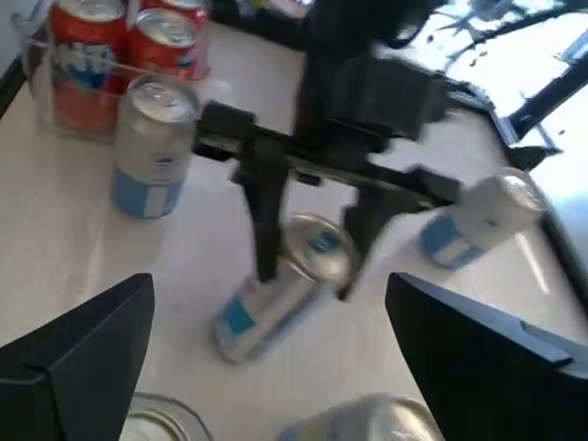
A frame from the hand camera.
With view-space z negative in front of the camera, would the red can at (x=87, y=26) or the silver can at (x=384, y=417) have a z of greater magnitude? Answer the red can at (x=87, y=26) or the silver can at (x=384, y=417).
the red can
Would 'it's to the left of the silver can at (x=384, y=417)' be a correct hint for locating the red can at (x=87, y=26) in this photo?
yes
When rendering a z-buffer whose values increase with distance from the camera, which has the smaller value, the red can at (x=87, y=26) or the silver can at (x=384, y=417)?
the silver can
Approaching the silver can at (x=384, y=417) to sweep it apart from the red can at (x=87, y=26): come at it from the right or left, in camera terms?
left
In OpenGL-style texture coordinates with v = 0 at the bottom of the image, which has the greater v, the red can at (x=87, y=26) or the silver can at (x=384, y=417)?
the red can
